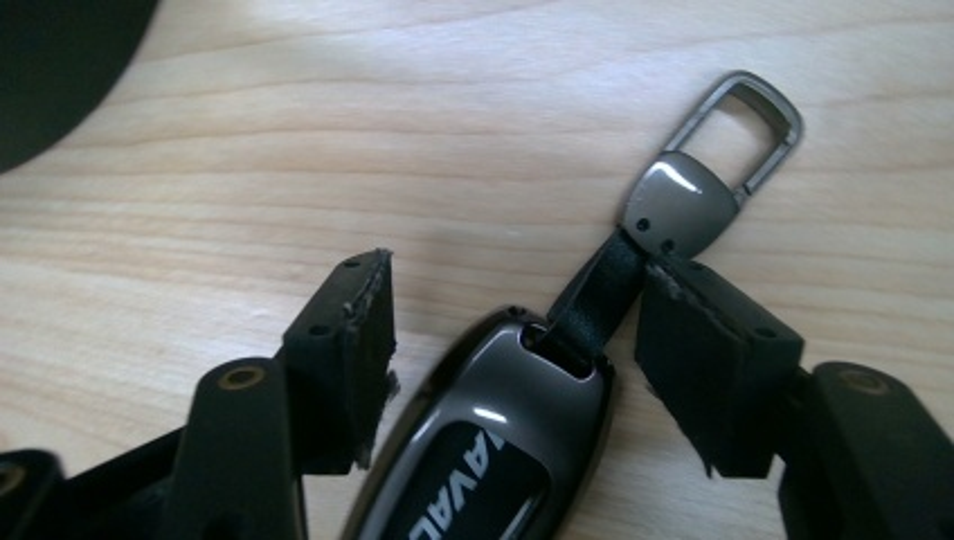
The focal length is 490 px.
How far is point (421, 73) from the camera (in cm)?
11.2
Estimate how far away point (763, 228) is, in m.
0.107
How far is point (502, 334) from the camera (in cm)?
9.0
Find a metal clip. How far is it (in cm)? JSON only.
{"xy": [685, 205], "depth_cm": 9.0}
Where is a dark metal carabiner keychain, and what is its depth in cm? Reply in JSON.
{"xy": [489, 455], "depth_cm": 8.5}
